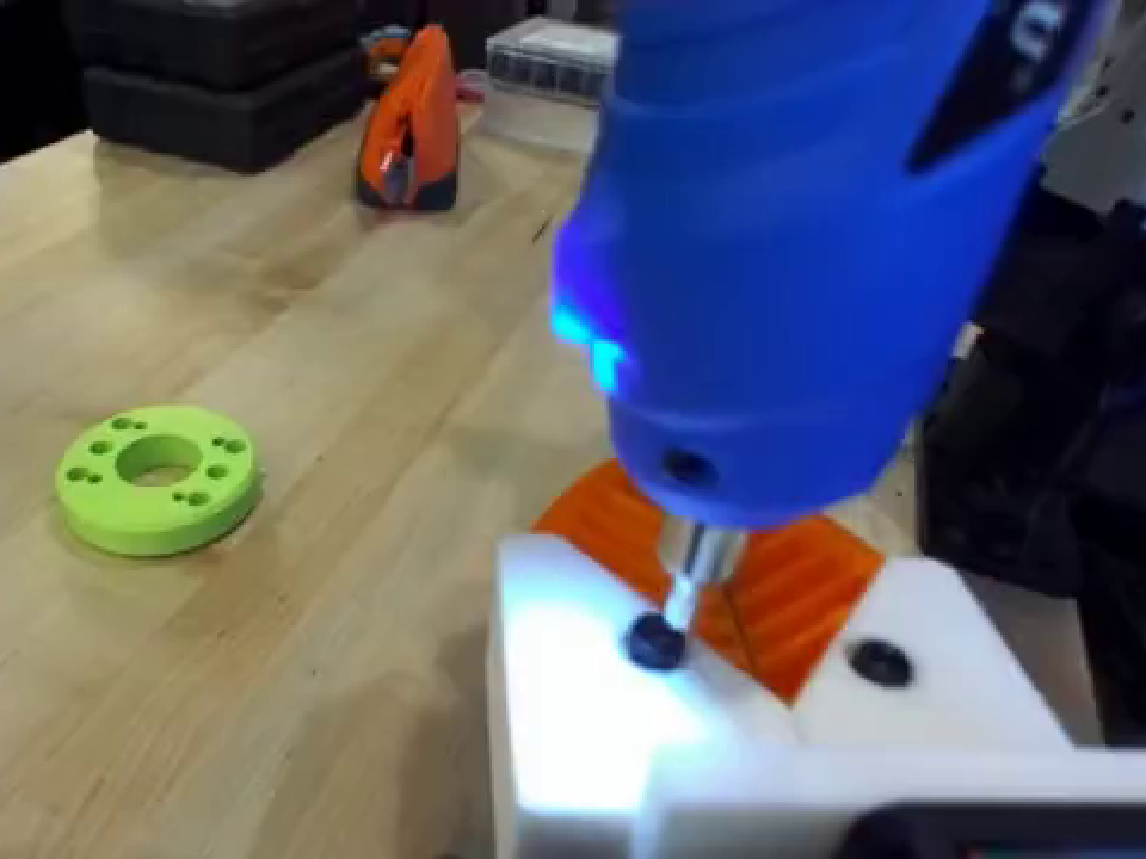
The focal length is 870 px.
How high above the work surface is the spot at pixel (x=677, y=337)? About 237 mm.
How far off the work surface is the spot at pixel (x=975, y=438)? About 28 mm.
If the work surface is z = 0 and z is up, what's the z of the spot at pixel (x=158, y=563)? About 0 mm.
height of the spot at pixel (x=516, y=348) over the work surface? About 0 mm.
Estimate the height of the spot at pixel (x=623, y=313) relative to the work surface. About 238 mm.
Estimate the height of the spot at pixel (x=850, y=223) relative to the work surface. About 252 mm.
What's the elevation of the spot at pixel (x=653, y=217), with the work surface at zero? About 249 mm.
